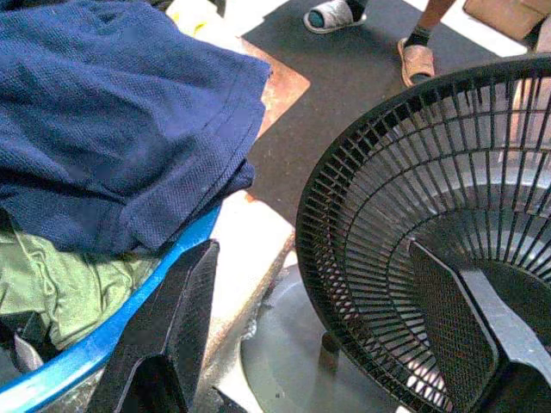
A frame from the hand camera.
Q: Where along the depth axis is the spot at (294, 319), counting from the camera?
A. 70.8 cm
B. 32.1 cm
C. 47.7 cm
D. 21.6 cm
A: A.
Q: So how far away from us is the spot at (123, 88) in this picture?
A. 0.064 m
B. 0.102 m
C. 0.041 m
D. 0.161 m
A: D.
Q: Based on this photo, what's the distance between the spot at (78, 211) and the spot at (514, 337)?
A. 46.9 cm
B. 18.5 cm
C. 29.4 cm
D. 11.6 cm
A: B.
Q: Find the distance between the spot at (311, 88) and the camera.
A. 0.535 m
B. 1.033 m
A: B.
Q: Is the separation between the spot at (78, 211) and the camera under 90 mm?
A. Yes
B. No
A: B.
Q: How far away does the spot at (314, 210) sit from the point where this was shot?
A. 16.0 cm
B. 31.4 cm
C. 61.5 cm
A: B.
